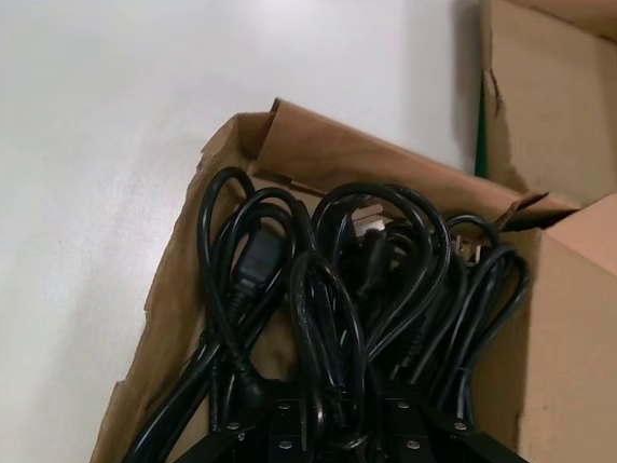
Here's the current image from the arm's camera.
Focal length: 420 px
### Say whether point <225, 392> is located less than 100 millimeters from the camera that shot this. Return a boolean.
False

### camera to point <167, 344> distance pls
A rough figure will do.
Roughly 206 millimeters.

### Point <60, 63> is it farther from camera than point <487, 143>? Return a boolean.
False

### Less than 100 millimeters between the lens and point <240, 171>? Return a boolean.
False

